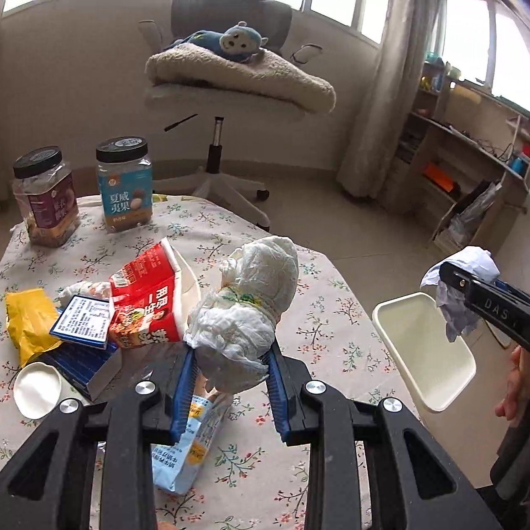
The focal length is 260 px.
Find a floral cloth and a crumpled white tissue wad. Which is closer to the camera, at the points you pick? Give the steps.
Floral cloth: at (324, 330), depth ≈ 34.6 cm
Crumpled white tissue wad: at (248, 309), depth ≈ 10.6 cm
Compare the depths: 10.6 < 34.6
Closer: crumpled white tissue wad
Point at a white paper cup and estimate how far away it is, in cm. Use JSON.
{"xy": [38, 388], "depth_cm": 15.5}
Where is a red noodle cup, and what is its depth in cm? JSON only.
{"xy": [148, 305], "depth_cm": 25.5}
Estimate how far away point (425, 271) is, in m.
1.018
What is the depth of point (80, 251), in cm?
38.5
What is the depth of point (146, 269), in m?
0.287
